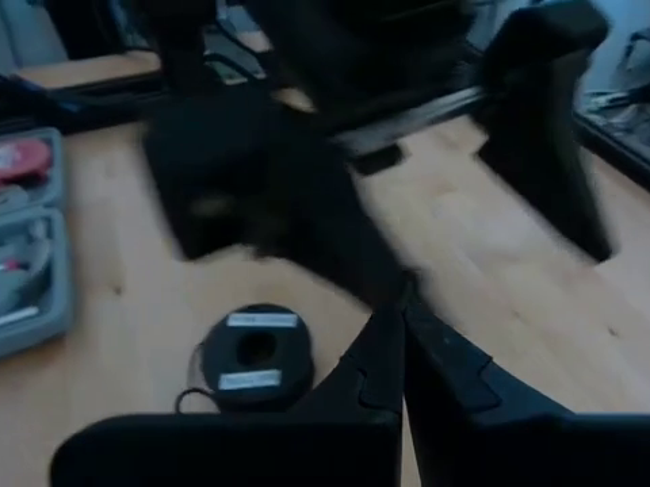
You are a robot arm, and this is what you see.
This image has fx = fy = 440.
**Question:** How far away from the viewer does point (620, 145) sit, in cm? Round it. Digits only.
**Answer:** 44

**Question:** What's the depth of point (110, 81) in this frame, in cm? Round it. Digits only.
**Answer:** 53

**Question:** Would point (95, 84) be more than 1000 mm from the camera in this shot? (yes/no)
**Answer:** No.

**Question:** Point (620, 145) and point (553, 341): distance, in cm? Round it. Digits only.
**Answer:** 27

